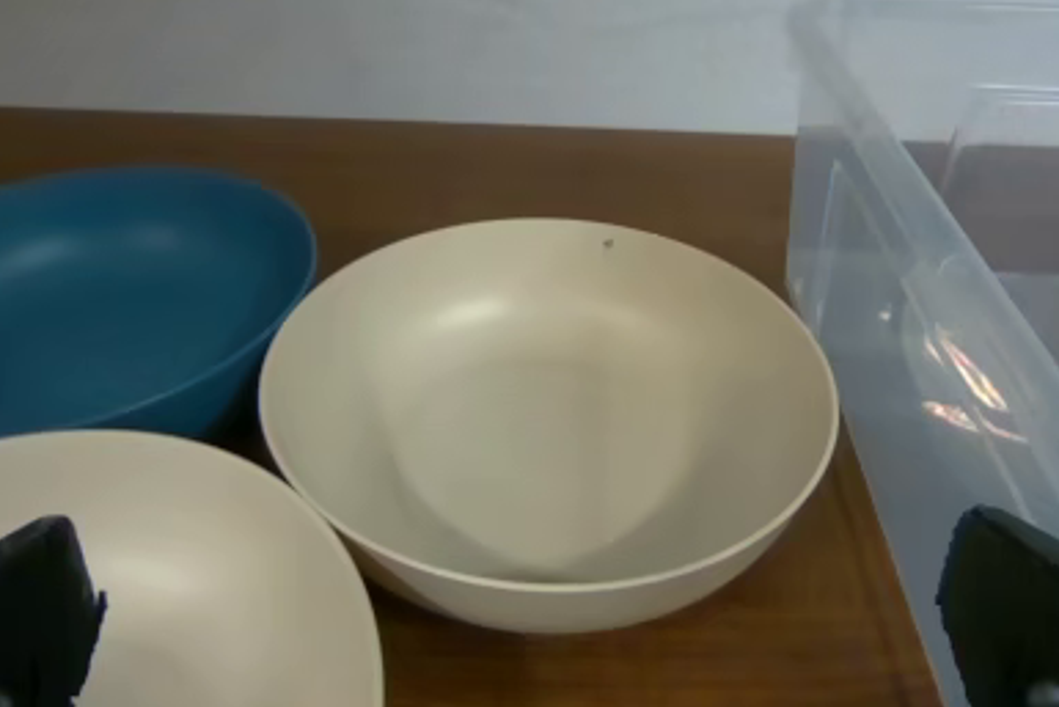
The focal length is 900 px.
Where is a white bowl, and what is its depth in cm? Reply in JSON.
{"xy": [554, 394], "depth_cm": 37.3}
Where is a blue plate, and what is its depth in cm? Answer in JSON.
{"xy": [75, 301], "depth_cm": 42.6}
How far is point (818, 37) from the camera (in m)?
0.29
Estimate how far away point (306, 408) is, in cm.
31.4
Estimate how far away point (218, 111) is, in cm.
63.9
